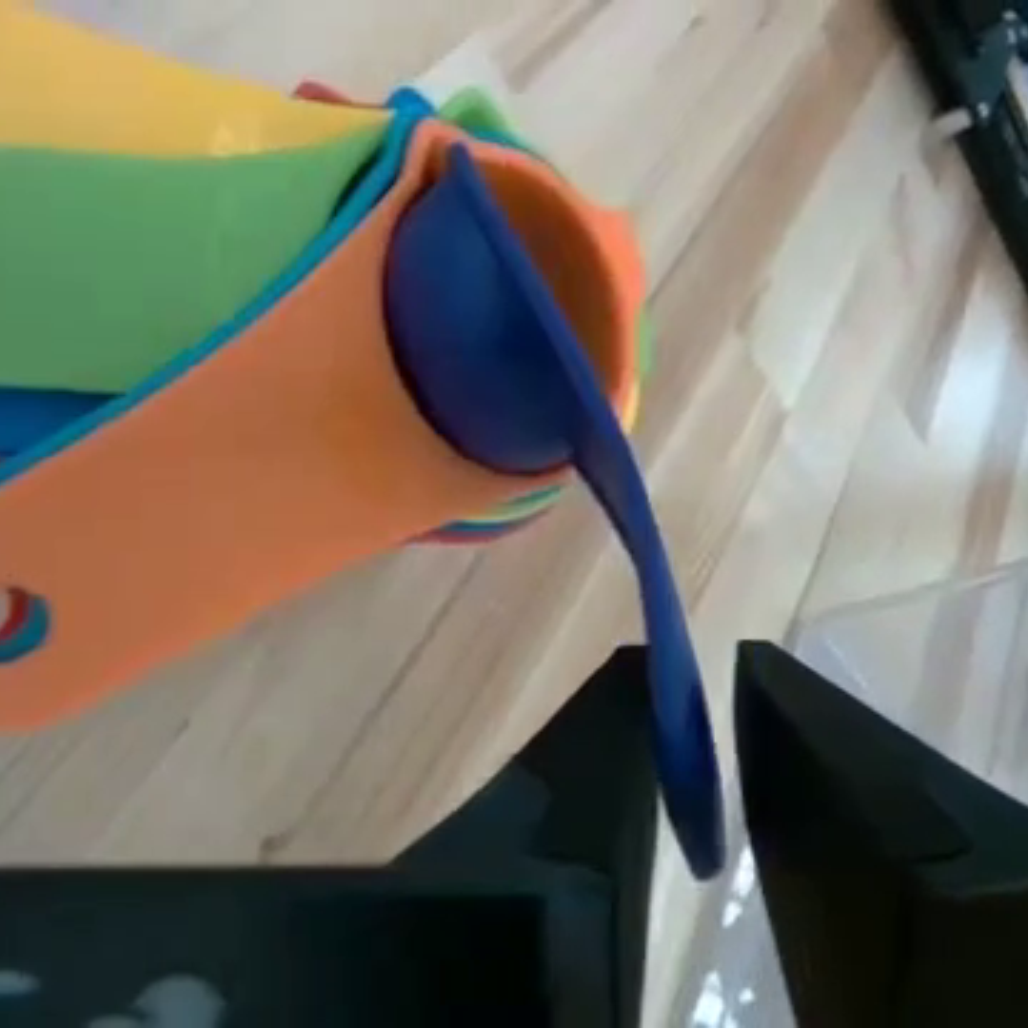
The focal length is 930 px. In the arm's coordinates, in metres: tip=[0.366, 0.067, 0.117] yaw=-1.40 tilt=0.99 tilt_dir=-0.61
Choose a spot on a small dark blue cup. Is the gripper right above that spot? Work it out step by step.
Small dark blue cup: pixel (489, 329)
Where the gripper would land: (229, 731)
Offset right in the image ≈ -0.011 m (measured parallel to the ground, though from here the point appears right of the landing spot)
Offset up in the image ≈ 0.053 m
Image right, in the arm's axes = (cos(yaw), sin(yaw)) = (cos(-1.40), sin(-1.40)) = (0.170, -0.985)
Image up, in the arm's axes = (-sin(yaw), cos(yaw)) = (0.985, 0.170)
Move = offset right * image right + offset up * image up = -0.011 * (0.170, -0.985) + 0.053 * (0.985, 0.170) = (0.050, 0.020) m
New position = tip + move = (0.366, 0.067) + (0.050, 0.020) = (0.416, 0.087) m
Distance to move = sqrt(0.050^2 + 0.020^2) = 0.054 m
Lined up (within 0.02 m)? 0.054 >= 0.02, so no
